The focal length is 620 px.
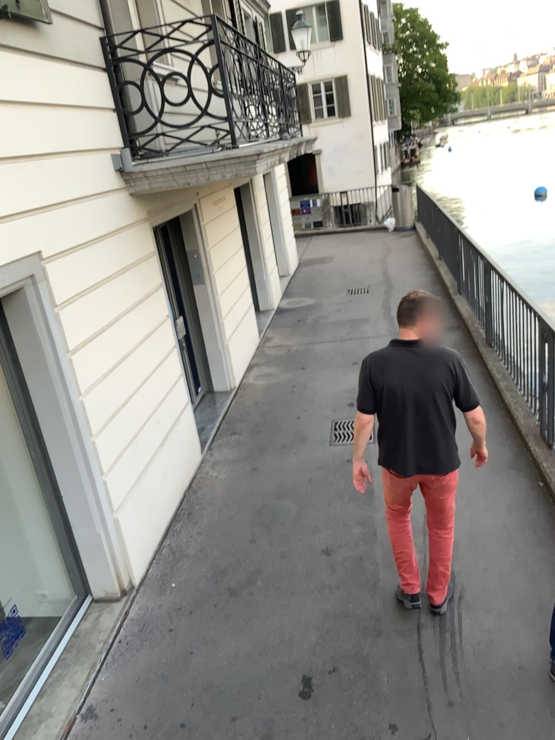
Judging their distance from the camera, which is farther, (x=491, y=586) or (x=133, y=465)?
(x=133, y=465)

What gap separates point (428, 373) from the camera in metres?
2.98

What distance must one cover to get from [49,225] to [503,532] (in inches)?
134

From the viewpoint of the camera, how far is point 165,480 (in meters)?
4.85

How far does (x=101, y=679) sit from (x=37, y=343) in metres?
1.88

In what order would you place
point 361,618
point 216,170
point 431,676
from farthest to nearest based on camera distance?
point 216,170 > point 361,618 > point 431,676

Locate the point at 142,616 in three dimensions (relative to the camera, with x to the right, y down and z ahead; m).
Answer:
(-0.85, 1.54, 3.84)

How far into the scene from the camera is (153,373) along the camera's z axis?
4809 millimetres

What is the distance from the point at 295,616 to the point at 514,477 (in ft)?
7.00

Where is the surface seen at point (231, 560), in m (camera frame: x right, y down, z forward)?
(-0.32, 1.32, 4.24)

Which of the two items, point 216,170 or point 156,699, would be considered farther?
point 216,170

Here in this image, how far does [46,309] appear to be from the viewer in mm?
3395

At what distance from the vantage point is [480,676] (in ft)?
10.1

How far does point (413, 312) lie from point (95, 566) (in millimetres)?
2558

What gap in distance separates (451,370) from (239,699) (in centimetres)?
198

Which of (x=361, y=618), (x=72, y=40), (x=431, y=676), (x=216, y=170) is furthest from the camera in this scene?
(x=216, y=170)

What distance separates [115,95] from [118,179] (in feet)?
2.16

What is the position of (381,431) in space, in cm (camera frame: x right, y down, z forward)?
(53, 32, 319)

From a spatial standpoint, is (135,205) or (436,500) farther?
(135,205)

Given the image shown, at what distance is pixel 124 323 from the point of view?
435cm

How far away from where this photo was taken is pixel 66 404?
3.59m

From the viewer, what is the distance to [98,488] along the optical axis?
3797 mm

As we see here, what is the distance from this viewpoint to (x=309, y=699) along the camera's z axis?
310 cm
